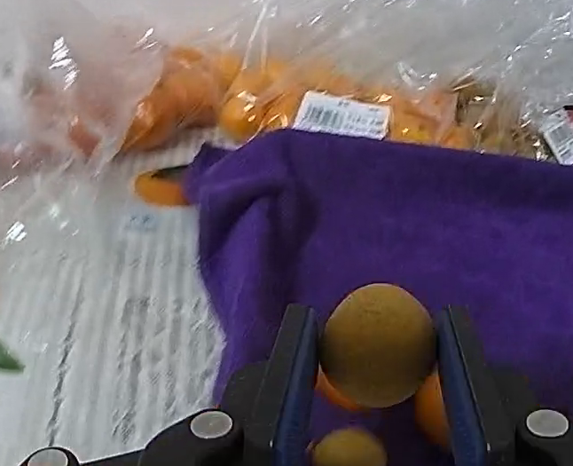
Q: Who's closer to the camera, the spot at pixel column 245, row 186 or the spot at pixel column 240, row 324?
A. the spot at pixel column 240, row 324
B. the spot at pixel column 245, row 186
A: A.
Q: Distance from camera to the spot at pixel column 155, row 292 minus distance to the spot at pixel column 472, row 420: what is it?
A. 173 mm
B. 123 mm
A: A.
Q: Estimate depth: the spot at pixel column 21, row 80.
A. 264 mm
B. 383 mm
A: A.
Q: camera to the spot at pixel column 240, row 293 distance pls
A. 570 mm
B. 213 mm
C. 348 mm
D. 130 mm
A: B.
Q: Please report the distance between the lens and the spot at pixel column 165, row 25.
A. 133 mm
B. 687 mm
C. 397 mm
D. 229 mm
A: C.
